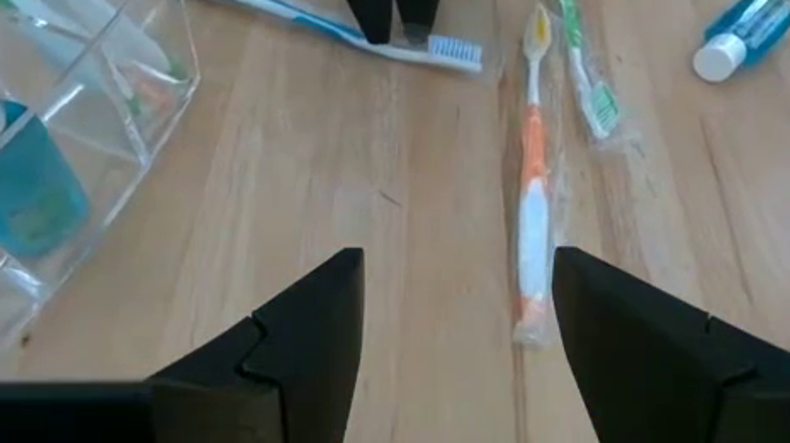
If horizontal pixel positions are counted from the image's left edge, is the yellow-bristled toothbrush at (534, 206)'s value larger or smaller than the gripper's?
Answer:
larger
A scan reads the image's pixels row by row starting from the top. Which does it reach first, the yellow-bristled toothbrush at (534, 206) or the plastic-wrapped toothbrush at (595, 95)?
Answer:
the plastic-wrapped toothbrush
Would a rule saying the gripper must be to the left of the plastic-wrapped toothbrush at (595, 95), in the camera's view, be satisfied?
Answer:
yes
